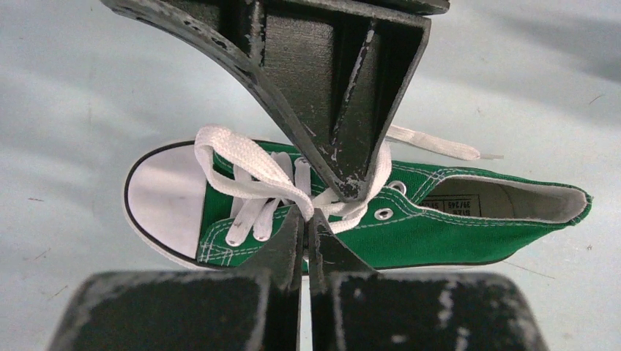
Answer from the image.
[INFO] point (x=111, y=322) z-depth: 31 millimetres.
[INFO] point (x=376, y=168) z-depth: 144 millimetres.
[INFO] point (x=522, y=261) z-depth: 228 millimetres.
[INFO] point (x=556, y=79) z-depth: 254 millimetres.
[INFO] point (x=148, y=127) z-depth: 233 millimetres.
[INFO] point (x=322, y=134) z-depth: 122 millimetres.
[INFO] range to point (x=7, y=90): 234 millimetres.
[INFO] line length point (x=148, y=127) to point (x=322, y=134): 170 millimetres.
